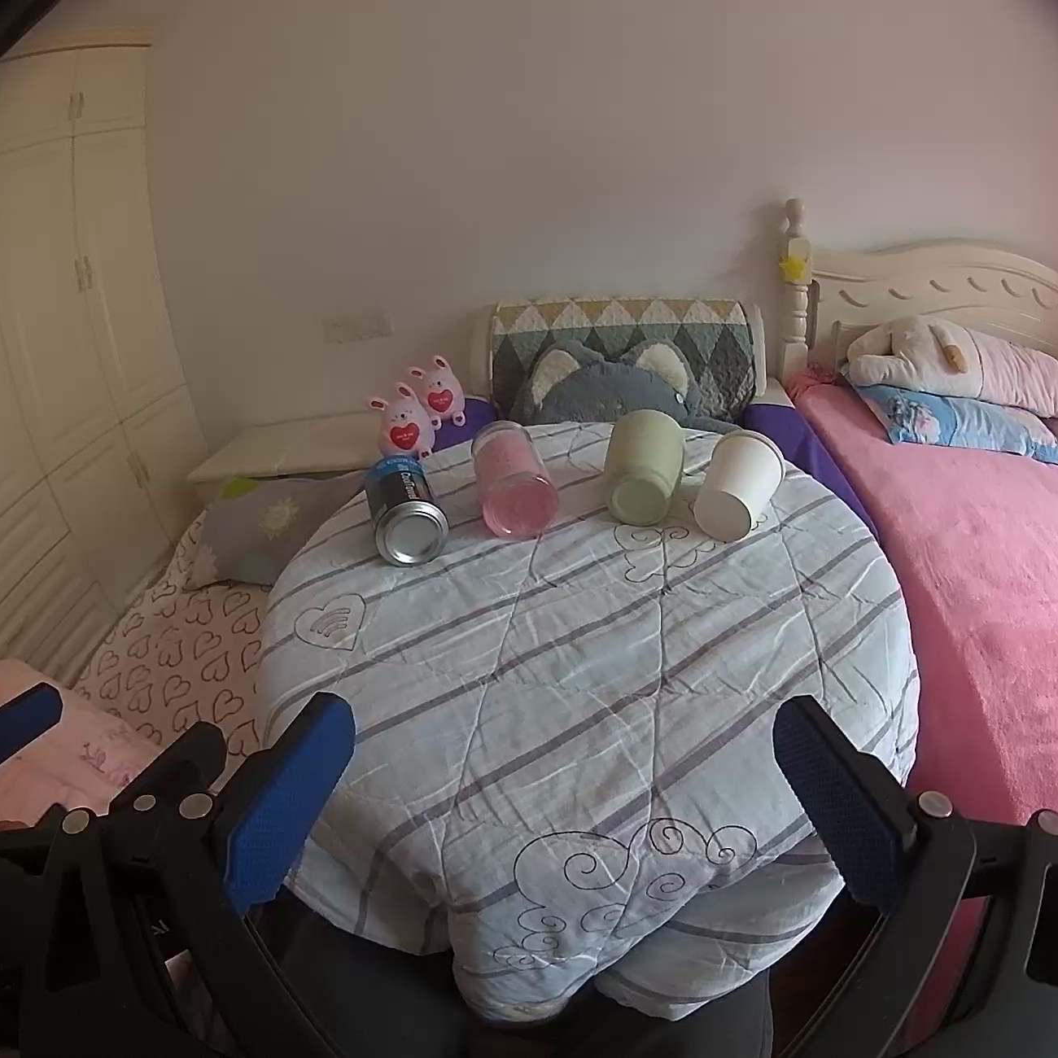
Q1. Would a 16 cm slot accommodate the pale green cup at 644,449 widthwise? (yes/no)
A1. yes

Q2. How far back from the lens is the striped quilt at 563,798 (centimetres)?
A2. Roughly 25.0 cm.

Q3. Is the grey cat cushion at 572,383 farther from the camera than the pale green cup at 644,449, or is it the other way around?
A3. The farther one is the grey cat cushion.

